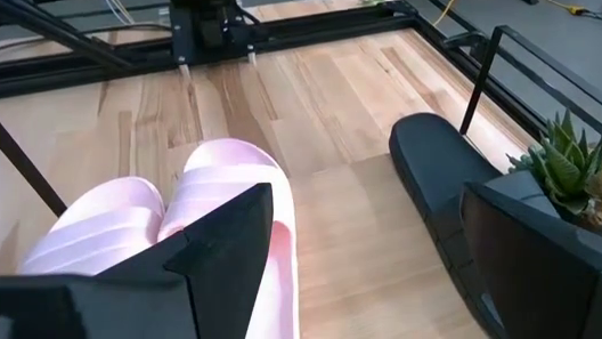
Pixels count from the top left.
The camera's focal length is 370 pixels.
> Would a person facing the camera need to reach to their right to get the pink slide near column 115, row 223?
yes
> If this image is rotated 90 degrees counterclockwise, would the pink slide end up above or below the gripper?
below
